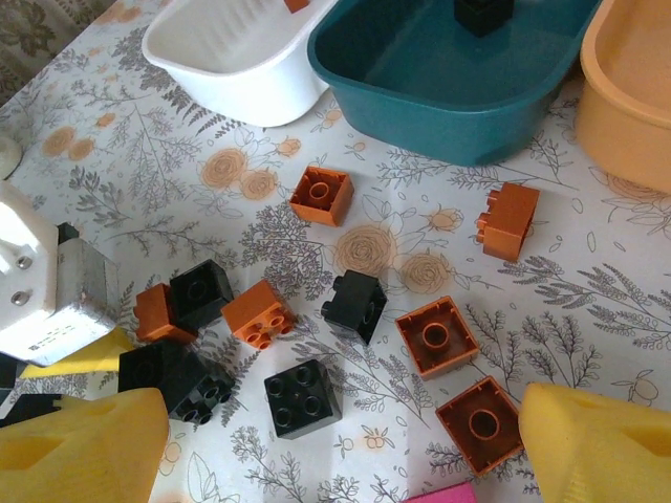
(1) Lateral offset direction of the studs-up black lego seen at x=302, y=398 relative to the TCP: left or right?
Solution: Left.
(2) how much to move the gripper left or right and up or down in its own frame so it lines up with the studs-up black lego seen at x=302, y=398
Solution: 1.9 centimetres to the left, then 8.7 centimetres down.
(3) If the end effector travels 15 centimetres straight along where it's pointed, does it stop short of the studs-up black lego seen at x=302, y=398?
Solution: No.
